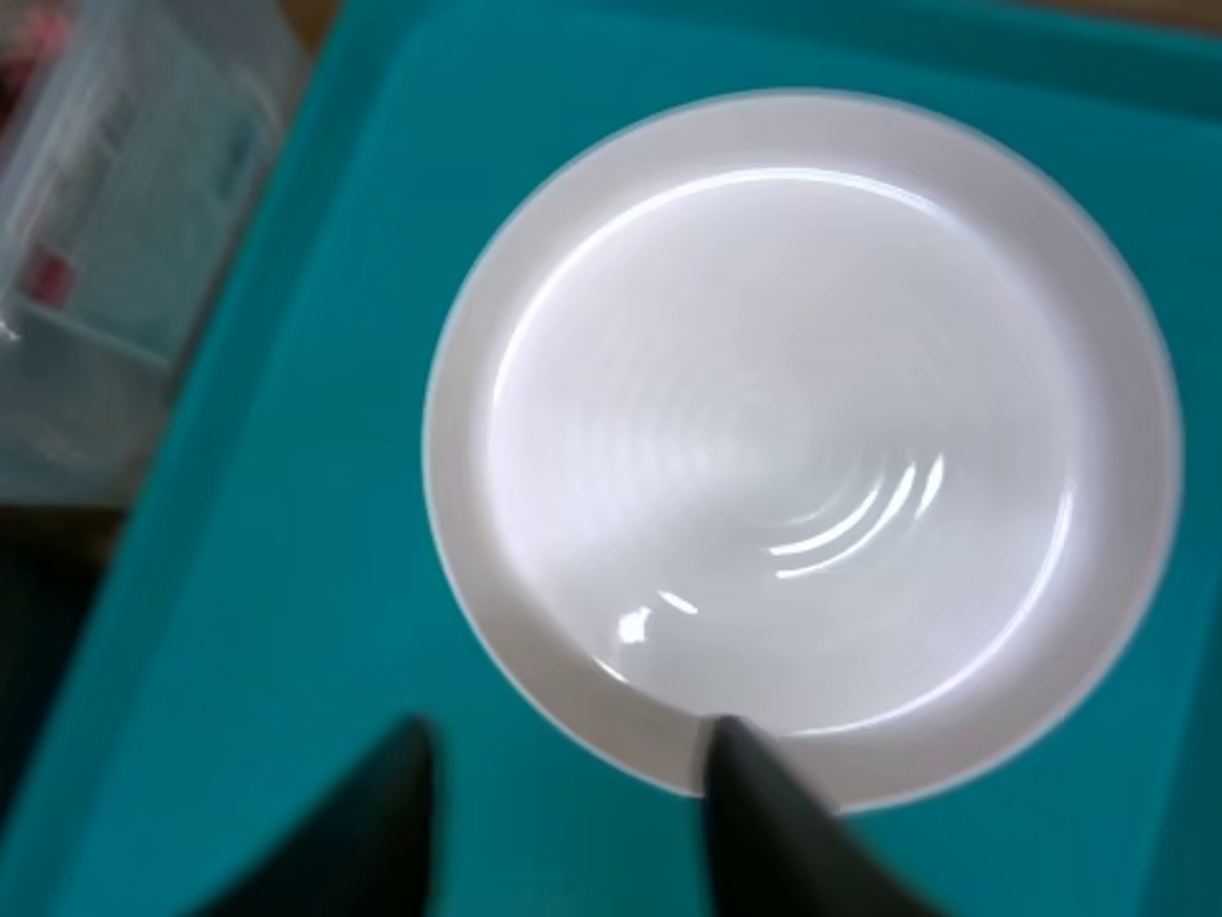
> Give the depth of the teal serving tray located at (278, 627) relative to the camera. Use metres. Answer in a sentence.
The camera sees the teal serving tray located at (278, 627) at a depth of 0.250 metres.
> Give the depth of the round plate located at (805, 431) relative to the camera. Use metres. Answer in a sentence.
The camera sees the round plate located at (805, 431) at a depth of 0.227 metres.
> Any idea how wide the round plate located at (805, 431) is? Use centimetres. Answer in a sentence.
The span of the round plate located at (805, 431) from edge to edge is 19.2 centimetres.
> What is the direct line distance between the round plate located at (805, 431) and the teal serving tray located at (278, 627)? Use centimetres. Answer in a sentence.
distance from the round plate located at (805, 431) to the teal serving tray located at (278, 627) is roughly 16.6 centimetres
